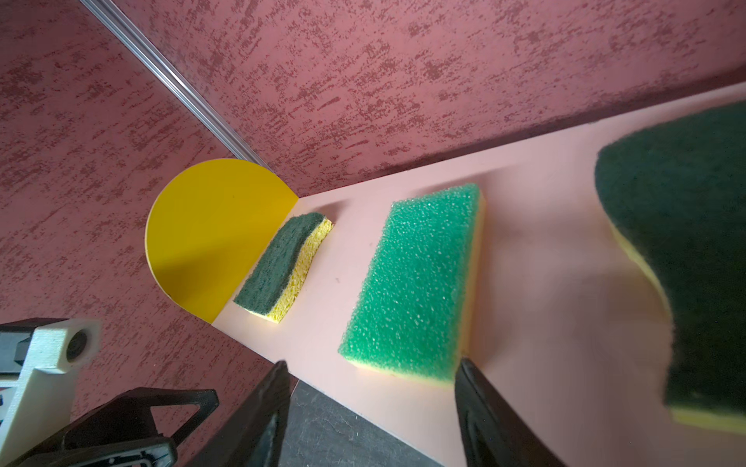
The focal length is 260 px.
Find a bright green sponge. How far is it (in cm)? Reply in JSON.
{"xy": [408, 328], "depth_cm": 13.5}
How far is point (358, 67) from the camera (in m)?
0.394
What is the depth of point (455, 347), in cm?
11.9
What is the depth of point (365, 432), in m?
0.552
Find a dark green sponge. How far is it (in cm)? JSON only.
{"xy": [672, 172], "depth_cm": 10.2}
